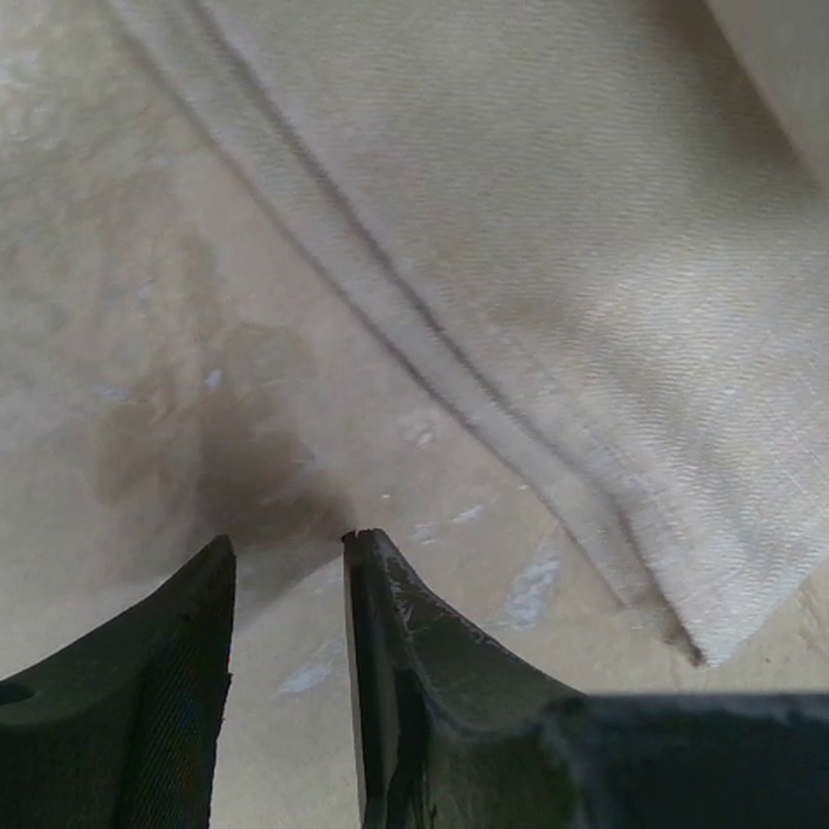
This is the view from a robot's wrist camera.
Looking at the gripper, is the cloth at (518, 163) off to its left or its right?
right

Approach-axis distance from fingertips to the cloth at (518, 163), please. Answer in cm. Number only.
4.8

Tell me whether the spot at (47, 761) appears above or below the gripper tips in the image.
below

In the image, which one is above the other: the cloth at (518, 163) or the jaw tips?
the cloth at (518, 163)

